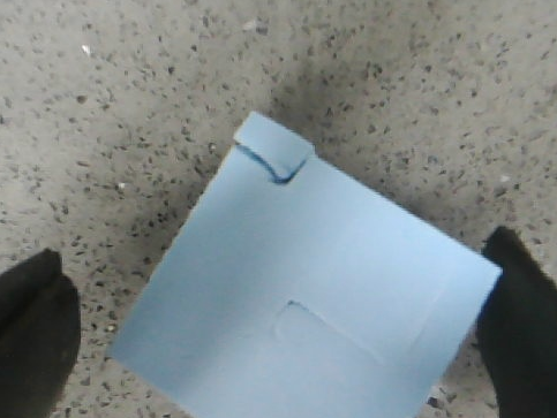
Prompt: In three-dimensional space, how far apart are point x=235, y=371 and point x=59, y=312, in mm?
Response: roughly 42 millimetres

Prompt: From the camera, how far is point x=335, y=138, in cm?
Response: roughly 17.7 centimetres

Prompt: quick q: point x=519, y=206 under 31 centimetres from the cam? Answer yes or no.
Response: yes

